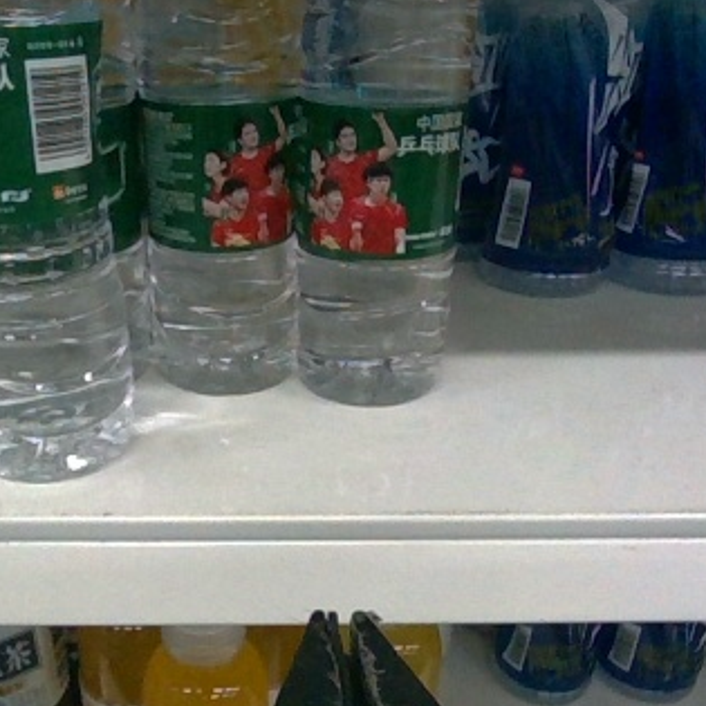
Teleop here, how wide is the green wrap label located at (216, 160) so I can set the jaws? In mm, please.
About 51 mm
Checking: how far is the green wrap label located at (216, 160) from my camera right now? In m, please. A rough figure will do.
About 0.32 m
